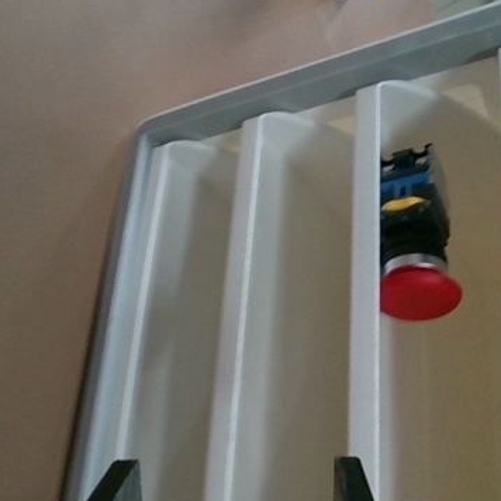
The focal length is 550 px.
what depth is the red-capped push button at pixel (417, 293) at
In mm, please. 231 millimetres
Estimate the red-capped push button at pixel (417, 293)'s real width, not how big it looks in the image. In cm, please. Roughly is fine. 3 centimetres
